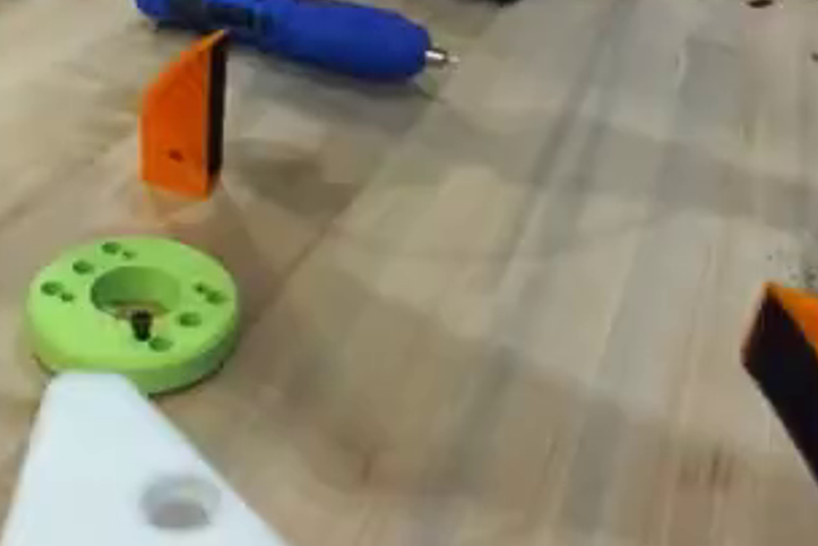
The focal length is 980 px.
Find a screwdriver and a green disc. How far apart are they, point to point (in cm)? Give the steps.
Screwdriver: pixel (353, 39), depth ≈ 62.5 cm
Green disc: pixel (133, 297), depth ≈ 43.3 cm
Difference in the image plane ≈ 19.2 cm
Depth difference = 62.5 - 43.3 = 19.2 cm
Distance = sqrt(difference in the image plane^2 + depth difference^2) = sqrt(19.2^2 + 19.2^2) = 27.2 cm
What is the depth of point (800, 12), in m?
0.844
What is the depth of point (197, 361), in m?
0.391
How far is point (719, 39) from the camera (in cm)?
77.7
